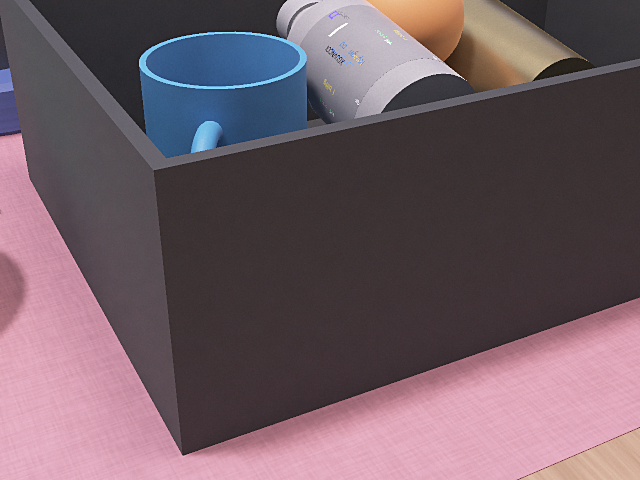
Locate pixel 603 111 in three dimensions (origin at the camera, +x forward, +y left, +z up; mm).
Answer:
(371, -113, 51)

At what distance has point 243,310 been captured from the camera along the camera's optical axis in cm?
33.1

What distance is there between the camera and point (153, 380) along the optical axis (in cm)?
36.5

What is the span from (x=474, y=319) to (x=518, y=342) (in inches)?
1.24

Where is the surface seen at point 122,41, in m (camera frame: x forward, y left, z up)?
(0.530, 0.113, 0.113)

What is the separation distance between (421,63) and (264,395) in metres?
0.16

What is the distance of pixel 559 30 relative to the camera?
659 mm

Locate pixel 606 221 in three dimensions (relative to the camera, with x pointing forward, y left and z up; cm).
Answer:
(40.3, -12.5, 0.8)

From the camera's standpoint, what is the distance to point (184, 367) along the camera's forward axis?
331 mm

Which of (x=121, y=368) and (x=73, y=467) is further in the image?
(x=121, y=368)

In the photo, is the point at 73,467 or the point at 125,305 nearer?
the point at 73,467

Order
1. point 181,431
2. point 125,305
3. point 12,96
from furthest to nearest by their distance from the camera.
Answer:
point 12,96
point 125,305
point 181,431

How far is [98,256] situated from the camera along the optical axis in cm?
40.8

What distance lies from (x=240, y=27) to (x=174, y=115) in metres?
0.18

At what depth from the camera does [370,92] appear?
0.41m

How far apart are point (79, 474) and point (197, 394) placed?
5.3 cm

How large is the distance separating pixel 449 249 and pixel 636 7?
30.9cm

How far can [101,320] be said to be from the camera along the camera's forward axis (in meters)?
0.42

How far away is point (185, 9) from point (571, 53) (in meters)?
0.22

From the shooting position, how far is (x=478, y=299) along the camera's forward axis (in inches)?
15.26

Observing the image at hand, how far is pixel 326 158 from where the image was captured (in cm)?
31.8

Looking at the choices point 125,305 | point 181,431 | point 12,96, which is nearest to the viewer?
point 181,431
